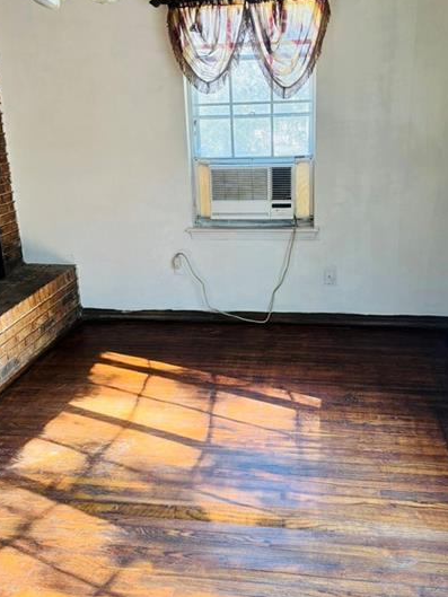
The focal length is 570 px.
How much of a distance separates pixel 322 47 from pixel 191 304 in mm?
1941

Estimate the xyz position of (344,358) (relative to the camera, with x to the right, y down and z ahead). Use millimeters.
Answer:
(744, 366, 3521)

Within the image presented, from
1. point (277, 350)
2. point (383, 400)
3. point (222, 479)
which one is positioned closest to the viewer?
point (222, 479)

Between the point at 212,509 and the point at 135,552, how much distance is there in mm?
343

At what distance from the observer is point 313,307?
403 centimetres

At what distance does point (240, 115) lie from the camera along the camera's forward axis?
12.1 feet

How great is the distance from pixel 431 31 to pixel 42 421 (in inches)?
124

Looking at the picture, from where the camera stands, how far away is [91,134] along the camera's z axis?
12.8 ft

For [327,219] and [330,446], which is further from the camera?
[327,219]

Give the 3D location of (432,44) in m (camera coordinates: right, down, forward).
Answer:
(1.26, -1.53, 3.36)

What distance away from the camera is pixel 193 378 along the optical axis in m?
3.37

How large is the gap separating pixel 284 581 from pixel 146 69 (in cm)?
310

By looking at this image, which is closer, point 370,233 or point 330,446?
point 330,446

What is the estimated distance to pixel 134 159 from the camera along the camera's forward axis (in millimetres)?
3917

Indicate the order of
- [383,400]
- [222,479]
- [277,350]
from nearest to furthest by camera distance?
1. [222,479]
2. [383,400]
3. [277,350]

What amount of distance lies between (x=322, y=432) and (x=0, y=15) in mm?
3356

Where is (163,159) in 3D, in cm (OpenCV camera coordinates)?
(-41, -95, 388)

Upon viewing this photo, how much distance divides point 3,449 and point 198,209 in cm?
199

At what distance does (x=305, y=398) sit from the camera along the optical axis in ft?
10.2

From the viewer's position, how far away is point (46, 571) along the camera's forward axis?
6.82ft

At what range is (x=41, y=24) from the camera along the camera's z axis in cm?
375

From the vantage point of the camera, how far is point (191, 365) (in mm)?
3543
